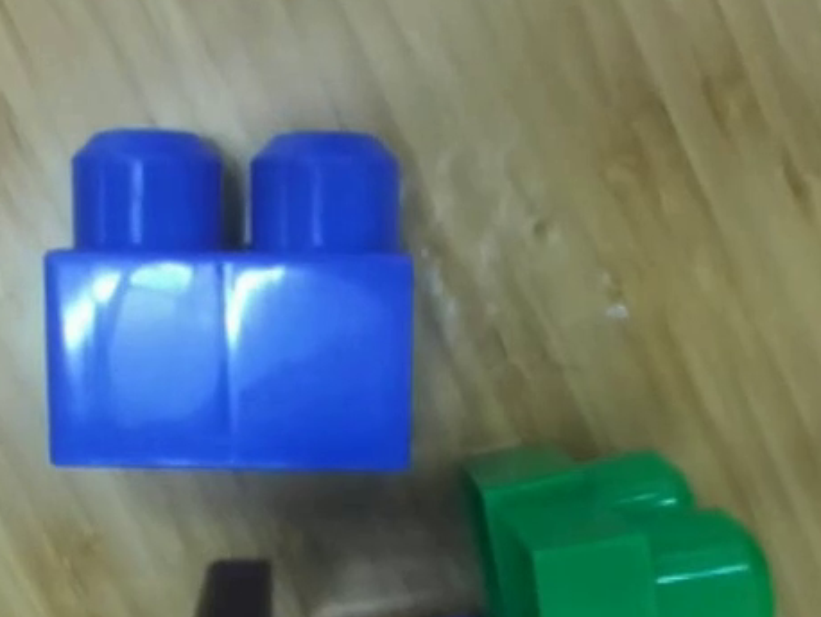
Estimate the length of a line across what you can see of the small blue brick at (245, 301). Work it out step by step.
Actual size ~ 6.1 cm
Endpoints: (45, 301), (413, 301)
Size in pixels = 413 - 45 = 368 px
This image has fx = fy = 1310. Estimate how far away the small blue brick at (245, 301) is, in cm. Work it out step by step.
Distance from the camera = focal length * actual size / size in pixels = 1310 * 6.1 / 368 = 21.7 cm
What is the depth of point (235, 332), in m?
0.22
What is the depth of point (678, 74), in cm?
24.6
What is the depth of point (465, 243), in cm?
25.2
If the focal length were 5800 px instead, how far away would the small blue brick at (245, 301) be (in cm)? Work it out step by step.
Distance from the camera = focal length * actual size / size in pixels = 5800 * 6.1 / 368 = 96.1 cm
